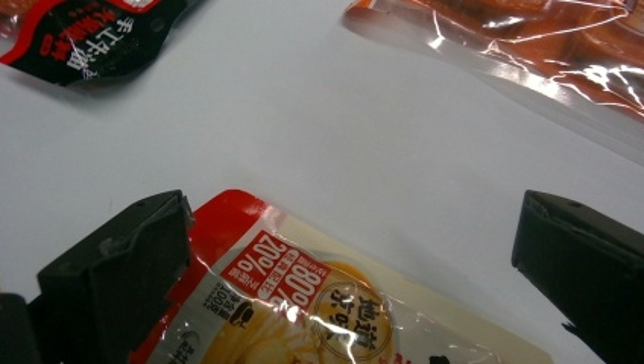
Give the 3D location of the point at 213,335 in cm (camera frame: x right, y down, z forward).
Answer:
(-3.2, 4.7, 9.9)

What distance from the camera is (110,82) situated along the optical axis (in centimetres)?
17.6

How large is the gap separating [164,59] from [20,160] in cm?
8.5

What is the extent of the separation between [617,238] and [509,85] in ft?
0.410

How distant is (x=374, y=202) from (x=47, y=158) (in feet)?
0.512

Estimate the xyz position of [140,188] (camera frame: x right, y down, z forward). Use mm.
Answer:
(-81, 3, 148)

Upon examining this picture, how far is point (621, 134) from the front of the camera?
5.84 inches

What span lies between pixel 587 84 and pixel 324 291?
0.158 metres

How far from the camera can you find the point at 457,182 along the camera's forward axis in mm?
143

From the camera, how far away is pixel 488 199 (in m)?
0.140

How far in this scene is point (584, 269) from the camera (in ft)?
0.217

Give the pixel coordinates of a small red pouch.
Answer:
(304, 302)

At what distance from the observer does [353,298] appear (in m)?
0.108

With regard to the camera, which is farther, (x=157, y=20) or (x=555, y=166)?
(x=157, y=20)

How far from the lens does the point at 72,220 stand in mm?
143

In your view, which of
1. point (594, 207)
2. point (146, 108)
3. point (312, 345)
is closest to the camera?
point (312, 345)

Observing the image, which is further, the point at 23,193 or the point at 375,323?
the point at 23,193

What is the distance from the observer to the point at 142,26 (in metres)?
0.183
